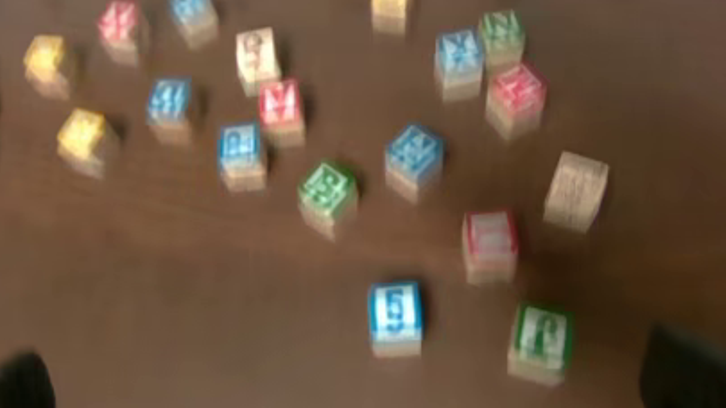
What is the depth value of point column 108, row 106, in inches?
~19 in

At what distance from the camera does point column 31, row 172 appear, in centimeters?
~46 cm

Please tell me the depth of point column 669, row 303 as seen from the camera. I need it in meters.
~0.37 m

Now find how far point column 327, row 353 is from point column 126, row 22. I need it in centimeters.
~33 cm

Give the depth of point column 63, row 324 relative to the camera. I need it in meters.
~0.40 m

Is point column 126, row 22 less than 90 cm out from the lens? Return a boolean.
true

